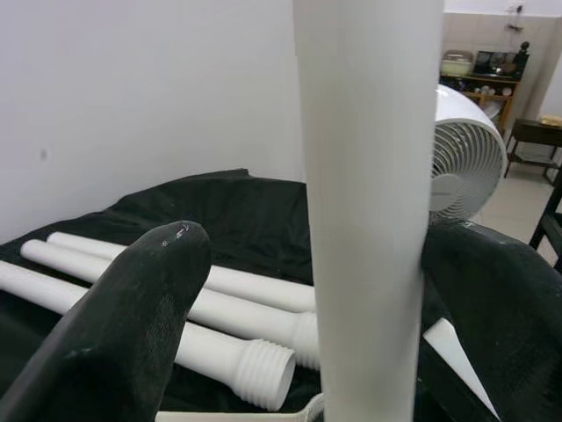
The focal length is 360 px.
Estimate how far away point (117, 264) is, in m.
0.07
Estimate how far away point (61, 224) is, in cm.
49.5
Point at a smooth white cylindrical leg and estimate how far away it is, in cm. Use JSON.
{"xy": [367, 53], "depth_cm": 6.9}
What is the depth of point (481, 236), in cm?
7.8
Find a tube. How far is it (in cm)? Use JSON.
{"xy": [256, 368], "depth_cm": 25.7}
